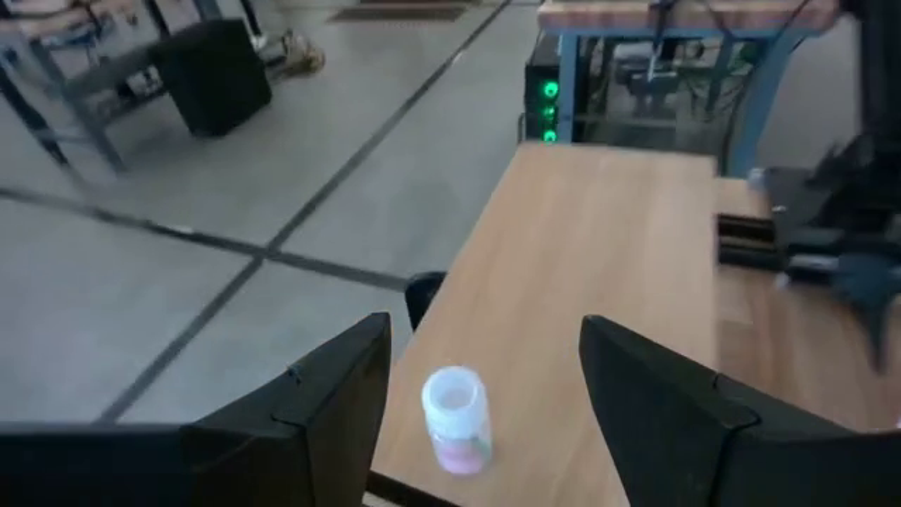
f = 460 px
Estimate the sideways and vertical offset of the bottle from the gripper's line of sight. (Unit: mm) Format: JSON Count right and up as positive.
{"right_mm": -10, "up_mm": -95}
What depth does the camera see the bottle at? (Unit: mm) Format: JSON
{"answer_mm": 236}
